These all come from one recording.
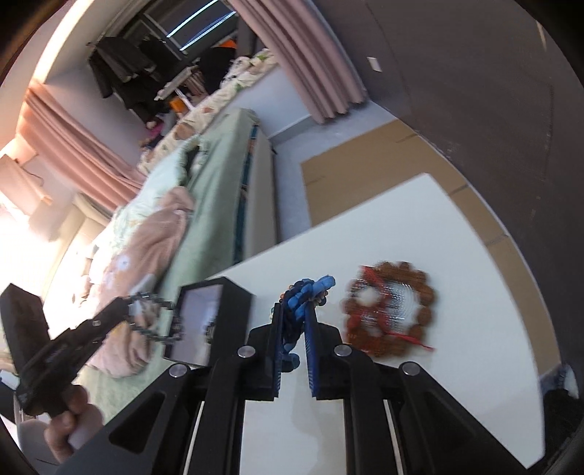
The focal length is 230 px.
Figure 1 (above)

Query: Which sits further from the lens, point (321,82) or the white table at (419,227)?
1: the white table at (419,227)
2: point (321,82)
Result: 2
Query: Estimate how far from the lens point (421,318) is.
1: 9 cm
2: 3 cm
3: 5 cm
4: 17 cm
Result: 4
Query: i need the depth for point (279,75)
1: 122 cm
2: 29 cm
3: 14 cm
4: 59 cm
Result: 1
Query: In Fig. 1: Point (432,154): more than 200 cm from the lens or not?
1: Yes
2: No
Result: 2
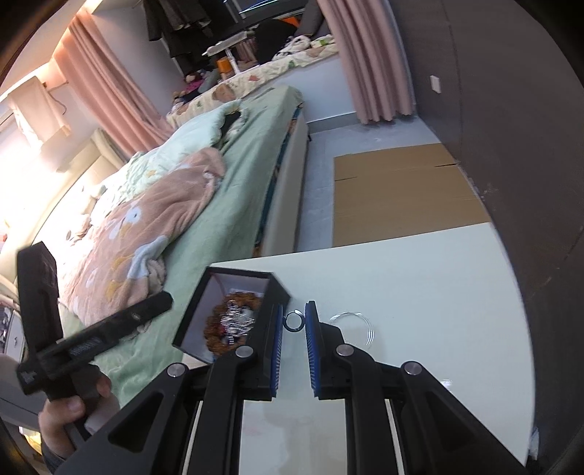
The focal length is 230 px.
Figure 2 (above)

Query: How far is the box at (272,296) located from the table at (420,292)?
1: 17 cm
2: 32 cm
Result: 1
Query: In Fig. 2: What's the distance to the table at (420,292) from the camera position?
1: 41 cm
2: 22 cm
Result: 2
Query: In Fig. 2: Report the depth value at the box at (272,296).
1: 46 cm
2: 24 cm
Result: 2
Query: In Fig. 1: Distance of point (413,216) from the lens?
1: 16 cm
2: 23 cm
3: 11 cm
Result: 2
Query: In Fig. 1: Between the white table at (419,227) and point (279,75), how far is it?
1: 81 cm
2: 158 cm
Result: 2
